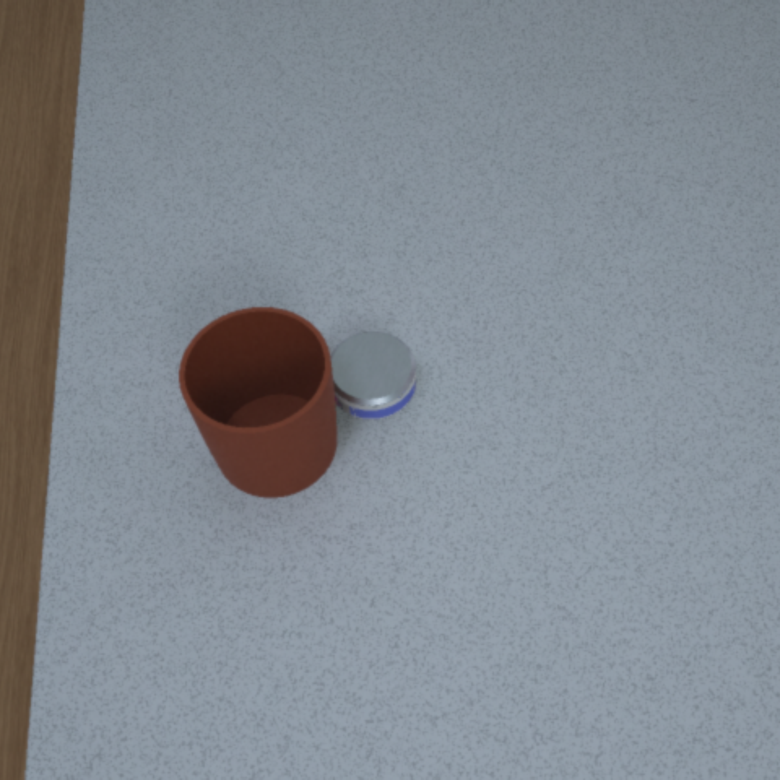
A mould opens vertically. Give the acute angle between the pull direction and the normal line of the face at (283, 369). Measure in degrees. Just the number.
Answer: 87
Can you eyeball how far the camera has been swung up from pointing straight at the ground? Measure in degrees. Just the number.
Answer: 33
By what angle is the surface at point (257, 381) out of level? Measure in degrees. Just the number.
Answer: 86
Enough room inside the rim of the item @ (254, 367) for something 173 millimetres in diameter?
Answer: no
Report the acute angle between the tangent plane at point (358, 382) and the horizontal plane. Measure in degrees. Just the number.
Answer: 0
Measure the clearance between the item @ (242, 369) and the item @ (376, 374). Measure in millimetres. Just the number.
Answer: 9
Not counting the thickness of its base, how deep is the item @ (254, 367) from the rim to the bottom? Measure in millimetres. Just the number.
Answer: 126
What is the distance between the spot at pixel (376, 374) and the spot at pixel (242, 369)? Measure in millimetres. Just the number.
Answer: 124
